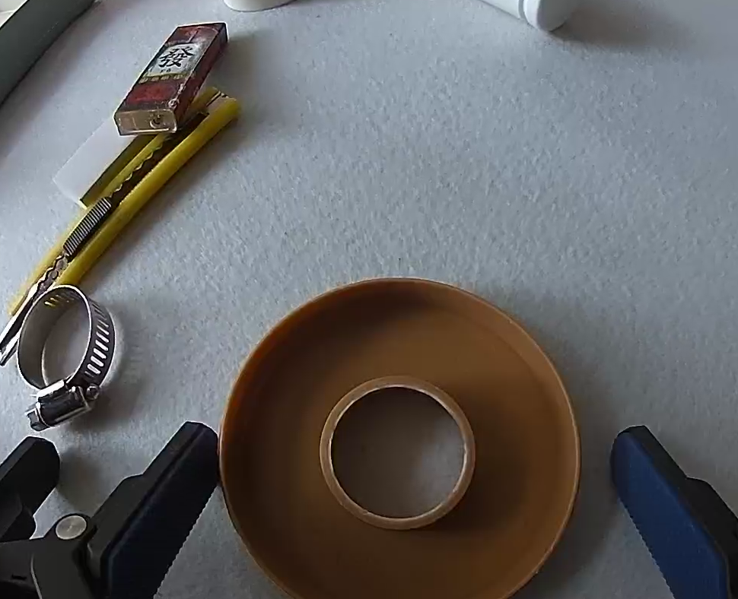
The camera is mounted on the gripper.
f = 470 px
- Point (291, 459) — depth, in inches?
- 4.3 inches
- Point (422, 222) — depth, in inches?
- 5.3 inches
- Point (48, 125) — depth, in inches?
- 6.8 inches
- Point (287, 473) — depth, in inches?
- 4.3 inches
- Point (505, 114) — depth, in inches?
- 5.8 inches
